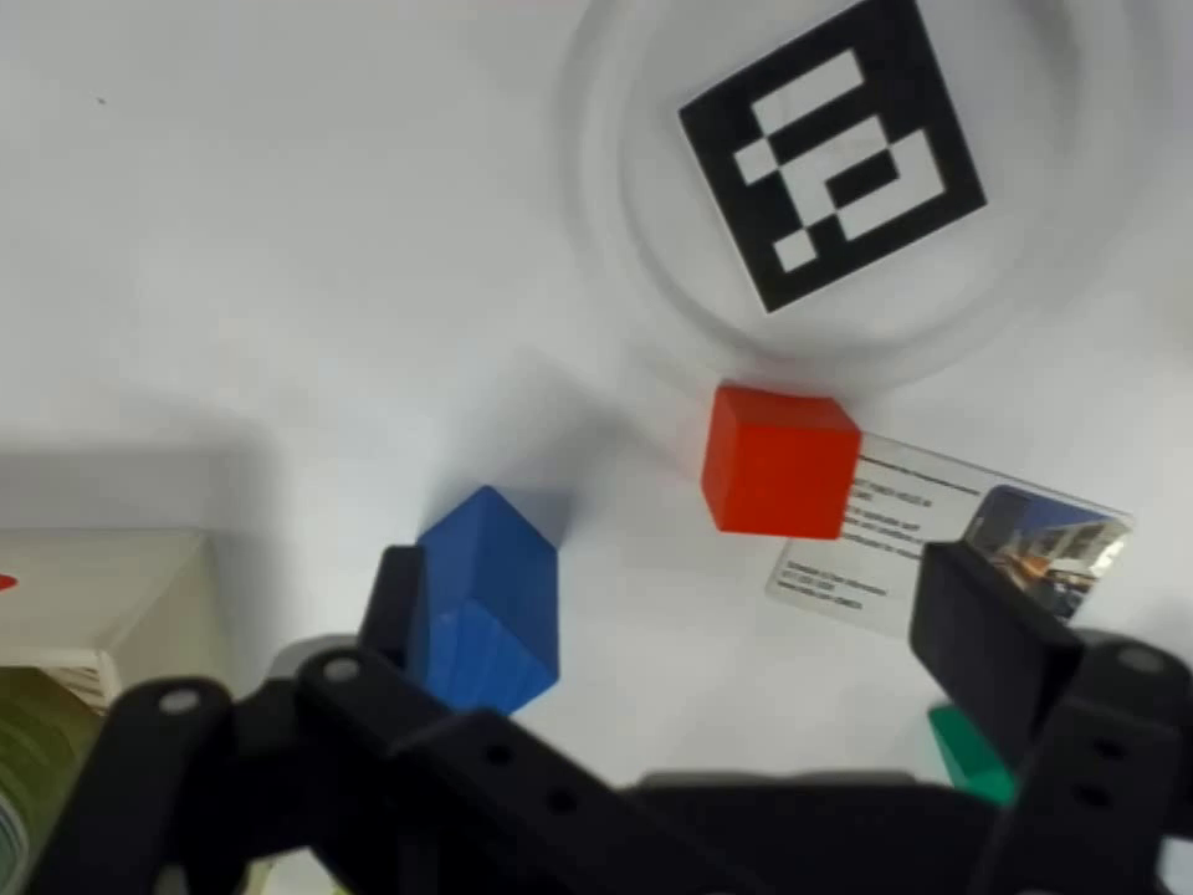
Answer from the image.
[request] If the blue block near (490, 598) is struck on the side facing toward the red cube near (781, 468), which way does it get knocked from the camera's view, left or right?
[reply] Left
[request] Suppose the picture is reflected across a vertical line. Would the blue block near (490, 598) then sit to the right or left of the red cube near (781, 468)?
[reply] Right
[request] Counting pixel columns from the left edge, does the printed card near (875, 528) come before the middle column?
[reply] No
